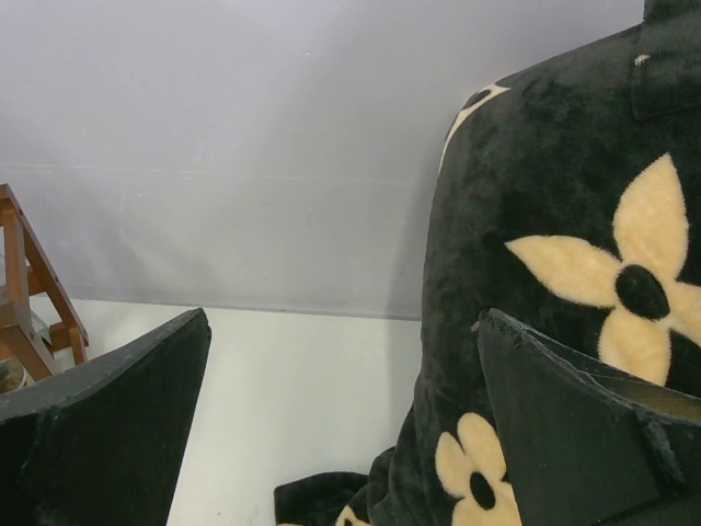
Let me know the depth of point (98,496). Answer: Approximately 8.3 cm
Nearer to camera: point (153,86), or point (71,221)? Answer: Point (153,86)
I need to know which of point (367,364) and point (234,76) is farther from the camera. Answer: Point (367,364)
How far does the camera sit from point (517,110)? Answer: Approximately 38.0 cm
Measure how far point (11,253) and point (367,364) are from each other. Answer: Approximately 45.4 cm
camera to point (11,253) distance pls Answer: Approximately 47.5 cm
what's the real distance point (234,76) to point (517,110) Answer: Approximately 31.8 cm
